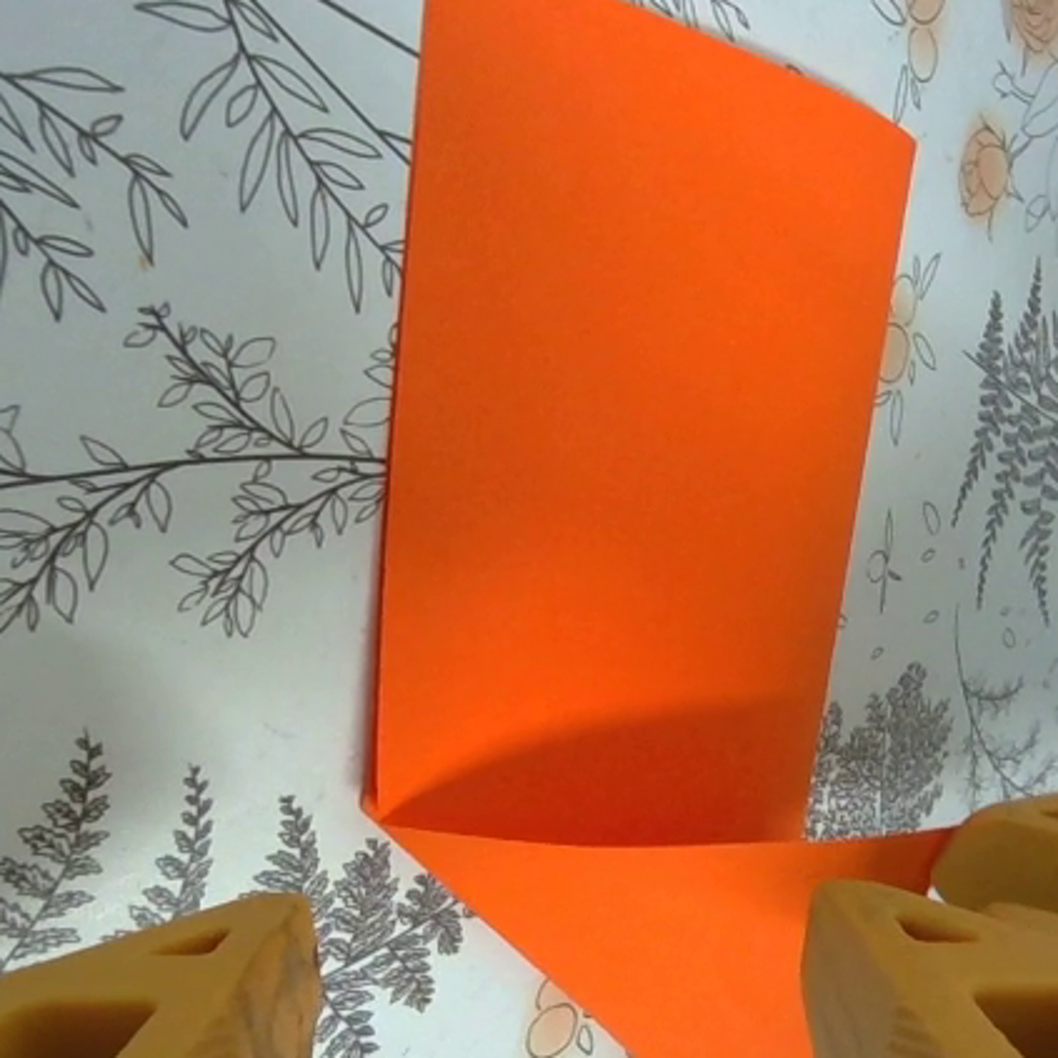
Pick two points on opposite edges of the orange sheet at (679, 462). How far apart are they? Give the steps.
Actual size ≈ 16.3 cm
Edges: (639, 1056), (709, 38)
Size in pixels = √((709 − 639)² + (1056 − 38)²) = 1020 px
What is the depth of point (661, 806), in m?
0.164
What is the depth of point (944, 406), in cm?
19.9
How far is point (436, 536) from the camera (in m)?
0.123
